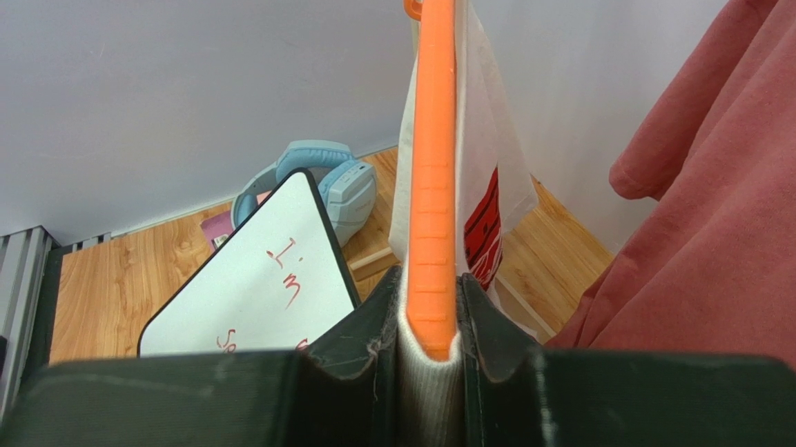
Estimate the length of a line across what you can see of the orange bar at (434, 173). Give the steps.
Real span ≈ 1.0 cm
Endpoints: (412, 173), (454, 173)
Span in pixels = 454 - 412 = 42 px
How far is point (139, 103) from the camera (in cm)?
64.2
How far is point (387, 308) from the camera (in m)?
0.108
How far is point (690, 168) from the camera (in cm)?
29.1
